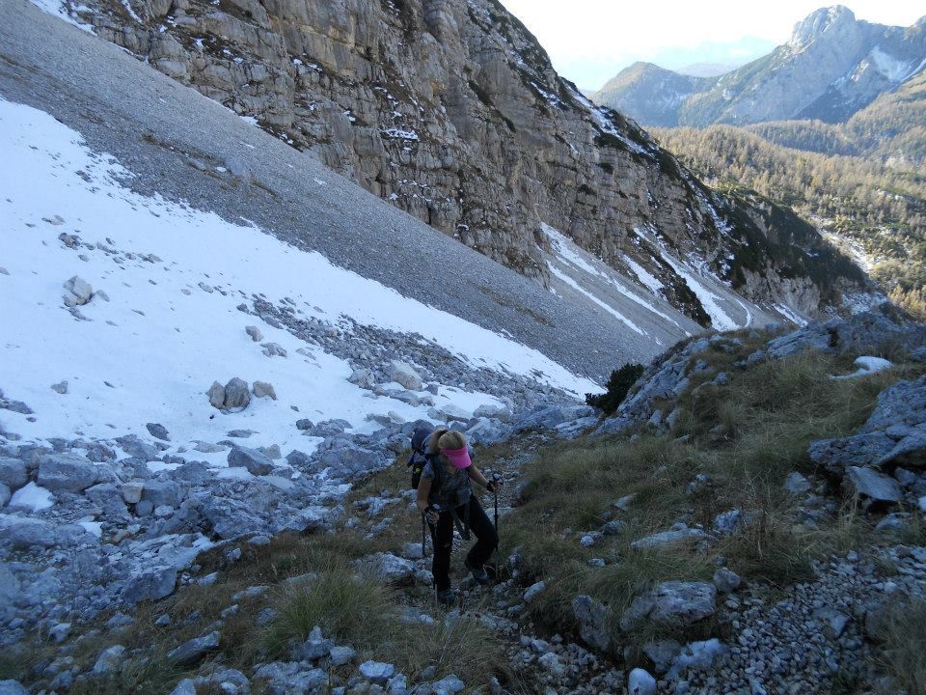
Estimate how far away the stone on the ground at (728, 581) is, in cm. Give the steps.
Opposite edges: (712, 579), (741, 579)
Real size: about 19.2 cm
Apparent size = 741 - 712 = 29 px
Focal length: about 540 px
Distance from the camera = focal length * real size / apparent size = 540 * 19.2 / 29 = 357.5 cm
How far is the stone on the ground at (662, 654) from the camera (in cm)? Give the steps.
Opposite edges: (642, 651), (681, 651)
Real size: about 24.0 cm
Apparent size = 681 - 642 = 39 px
Distance from the camera = focal length * real size / apparent size = 540 * 24.0 / 39 = 332.3 cm
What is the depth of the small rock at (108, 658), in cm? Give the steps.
Opposite edges: (119, 644), (99, 675)
Real size: about 25.8 cm
Apparent size = sqrt((119 - 99)^2 + (675 - 644)^2) = 37 px
Distance from the camera = focal length * real size / apparent size = 540 * 25.8 / 37 = 376.5 cm
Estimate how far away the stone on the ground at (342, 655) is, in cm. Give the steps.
Opposite edges: (329, 655), (356, 655)
Real size: about 17.7 cm
Apparent size = 356 - 329 = 27 px
Distance from the camera = focal length * real size / apparent size = 540 * 17.7 / 27 = 354.0 cm
